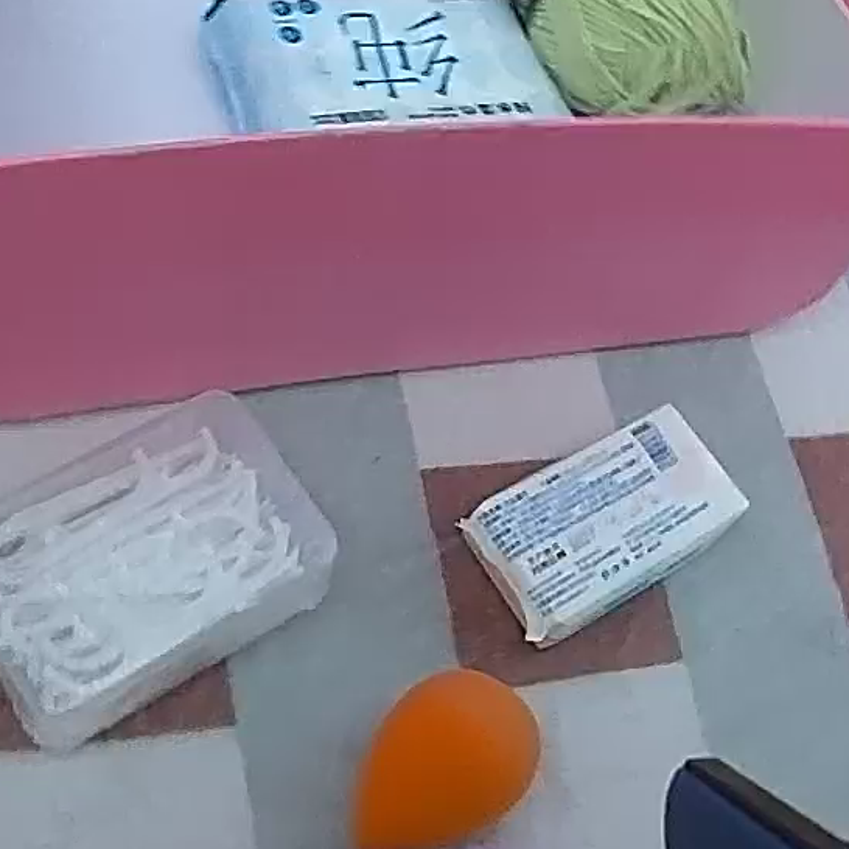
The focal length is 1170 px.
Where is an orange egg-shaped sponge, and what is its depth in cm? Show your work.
Pixel: (448, 767)
Edges: (446, 670), (446, 845)
Size in pixels = 845 - 670 = 175 px
Real size ≈ 4.3 cm
Distance = focal length × real size / size in pixels = 1170 × 4.3 / 175 = 28.7 cm
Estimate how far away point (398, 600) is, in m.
0.321
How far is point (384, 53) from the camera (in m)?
0.383
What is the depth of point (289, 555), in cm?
29.2
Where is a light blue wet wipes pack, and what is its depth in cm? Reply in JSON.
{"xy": [387, 58], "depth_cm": 38.3}
